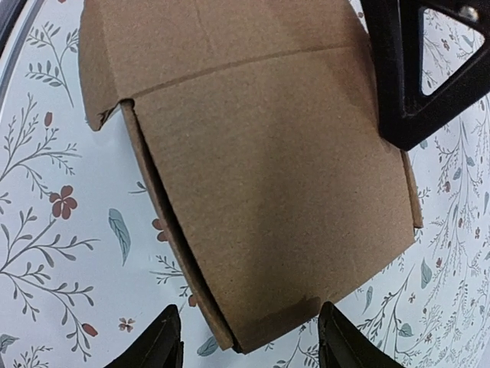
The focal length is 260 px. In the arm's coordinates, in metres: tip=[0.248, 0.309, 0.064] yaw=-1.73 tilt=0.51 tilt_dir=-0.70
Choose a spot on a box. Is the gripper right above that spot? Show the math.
Box: pixel (285, 202)
Spot straight below the gripper: (249, 317)
Error right in the picture ≈ 0.011 m
Error up in the picture ≈ 0.045 m
Picture right, in the arm's axes = (cos(yaw), sin(yaw)) = (cos(-1.73), sin(-1.73)) = (-0.159, -0.987)
Picture up, in the arm's axes = (-sin(yaw), cos(yaw)) = (0.987, -0.159)
Move = error right · picture right + error up · picture up = 0.011 · (-0.159, -0.987) + 0.045 · (0.987, -0.159) = (0.043, -0.018) m
Goal = tip + move = (0.248, 0.309) + (0.043, -0.018) = (0.291, 0.291) m
Distance to move = √(0.043² + (-0.018)²) = 0.047 m
Lined up (within 0.02 m)? 0.047 ≥ 0.02, so no
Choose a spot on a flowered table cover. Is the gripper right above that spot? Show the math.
Flowered table cover: pixel (90, 271)
Spot straight below the gripper: (249, 317)
Error right in the picture ≈ -0.078 m
Error up in the picture ≈ 0.004 m
Picture right, in the arm's axes = (cos(yaw), sin(yaw)) = (cos(-1.73), sin(-1.73)) = (-0.159, -0.987)
Picture up, in the arm's axes = (-sin(yaw), cos(yaw)) = (0.987, -0.159)
Move = error right · picture right + error up · picture up = -0.078 · (-0.159, -0.987) + 0.004 · (0.987, -0.159) = (0.016, 0.076) m
Goal = tip + move = (0.248, 0.309) + (0.016, 0.076) = (0.264, 0.385) m
Distance to move = √(0.016² + 0.076²) = 0.078 m
Lined up (within 0.02 m)? 0.078 ≥ 0.02, so no
